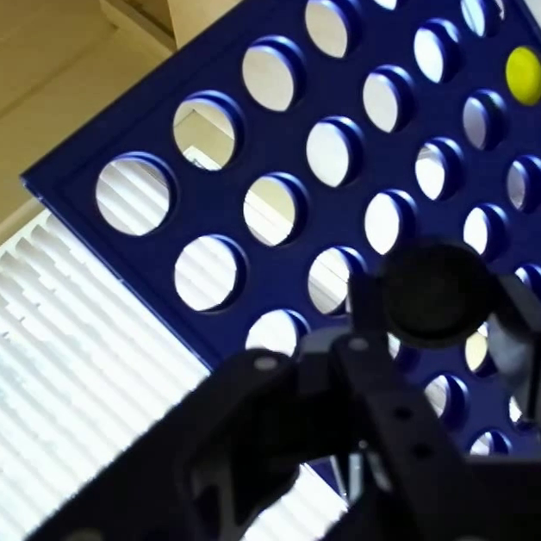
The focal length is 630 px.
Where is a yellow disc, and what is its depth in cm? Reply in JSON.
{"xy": [525, 76], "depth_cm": 28.2}
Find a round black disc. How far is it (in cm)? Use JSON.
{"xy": [436, 291], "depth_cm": 16.1}
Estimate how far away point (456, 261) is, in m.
0.161
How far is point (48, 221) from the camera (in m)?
0.699
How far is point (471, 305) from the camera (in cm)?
16.2
